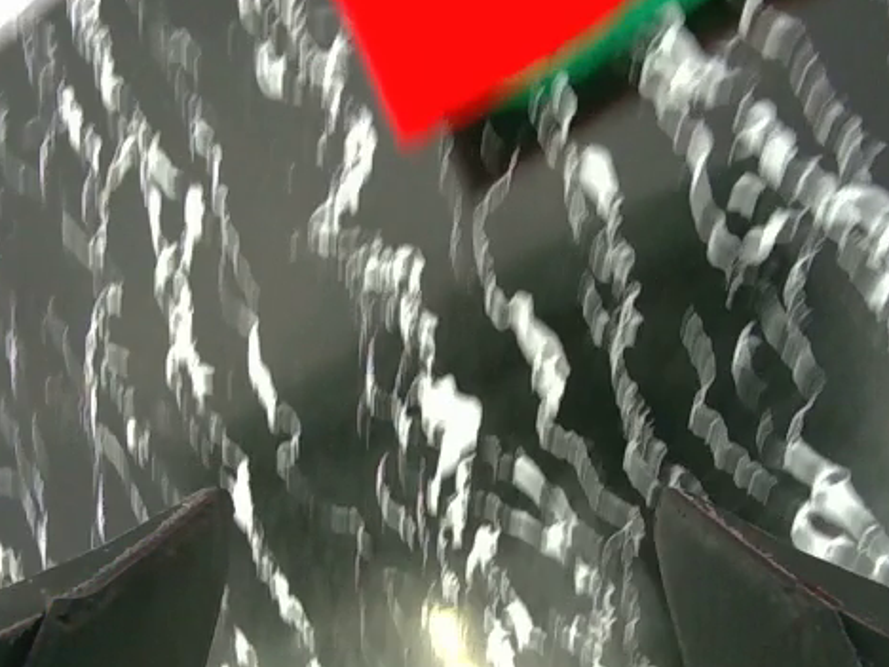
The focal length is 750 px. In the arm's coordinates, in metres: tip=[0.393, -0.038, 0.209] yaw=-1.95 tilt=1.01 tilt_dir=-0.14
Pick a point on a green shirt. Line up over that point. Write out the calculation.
Green shirt: pixel (610, 44)
Going straight down, the gripper lands at: (603, 493)
Gap right in the image ≈ 0.012 m
Gap up in the image ≈ 0.199 m
Image right, in the arm's axes = (cos(yaw), sin(yaw)) = (cos(-1.95), sin(-1.95)) = (-0.370, -0.929)
Image up, in the arm's axes = (-sin(yaw), cos(yaw)) = (0.929, -0.370)
Move = gap right · image right + gap up · image up = 0.012 · (-0.370, -0.929) + 0.199 · (0.929, -0.370) = (0.180, -0.085) m
New position = tip + move = (0.393, -0.038) + (0.180, -0.085) = (0.573, -0.123) m
Distance to move = √(0.180² + (-0.085)²) = 0.199 m
Lined up to begin with (within 0.02 m)? 0.199 ≥ 0.02, so no
